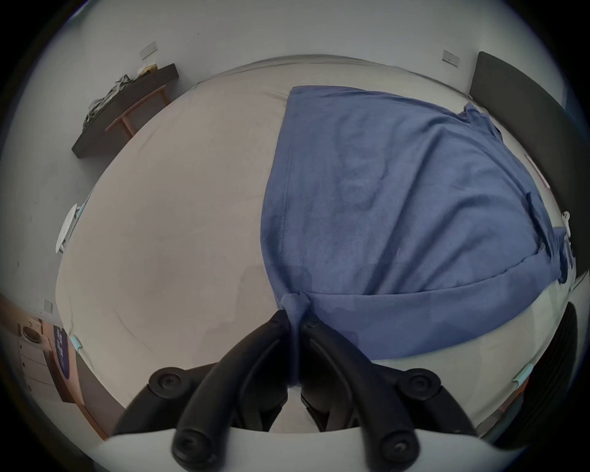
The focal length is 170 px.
Work out whether pixel 371,99 or pixel 402,297 is the more distant one.
=> Pixel 371,99
Is distance camera to pixel 330,244 smaller than 7 centimeters? Answer yes or no.
=> No
Which is nearest the camera out of pixel 292,103 and pixel 234,104?
=> Pixel 292,103
Depth to pixel 405,233, please. Report lengths in cm.
=> 12.7 centimeters
Depth estimate for pixel 411,197, please. Report lengths in cm.
=> 14.0 centimeters
